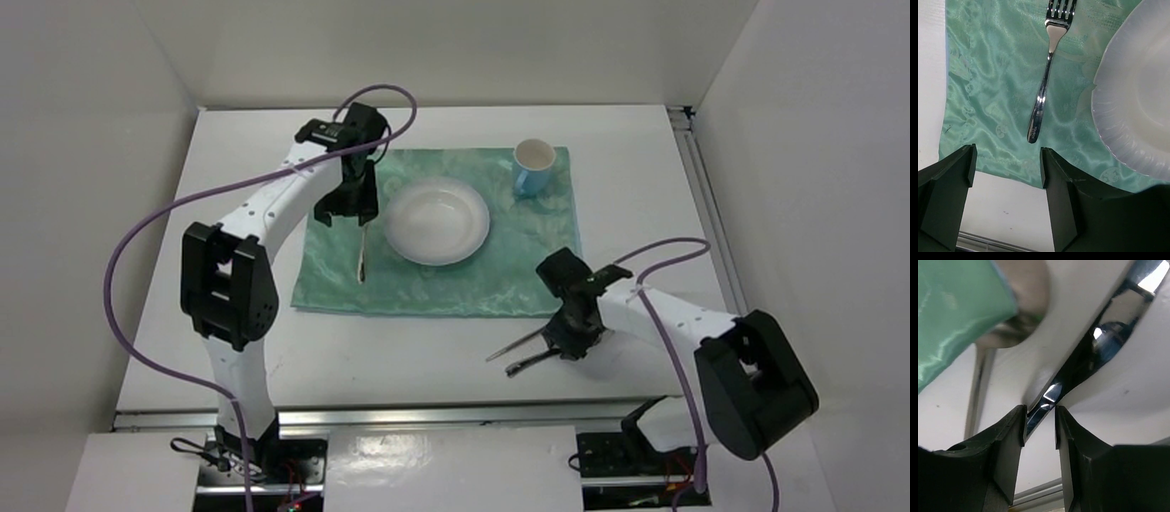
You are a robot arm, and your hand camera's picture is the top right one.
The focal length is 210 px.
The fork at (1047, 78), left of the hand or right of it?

Easy: right.

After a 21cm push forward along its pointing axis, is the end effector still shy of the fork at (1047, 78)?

No.

